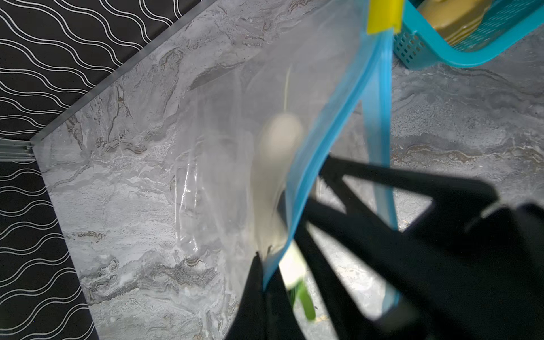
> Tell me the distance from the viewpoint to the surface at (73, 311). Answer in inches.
It's roughly 16.5 in from the lens.
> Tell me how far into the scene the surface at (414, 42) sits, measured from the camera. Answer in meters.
Roughly 0.226 m.
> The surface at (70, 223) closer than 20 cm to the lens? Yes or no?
No.
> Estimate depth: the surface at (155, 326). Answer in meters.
I'd estimate 0.358 m.
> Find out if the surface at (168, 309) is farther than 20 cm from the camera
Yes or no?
Yes.
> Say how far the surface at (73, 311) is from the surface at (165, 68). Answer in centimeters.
Straight line: 53.1 cm.
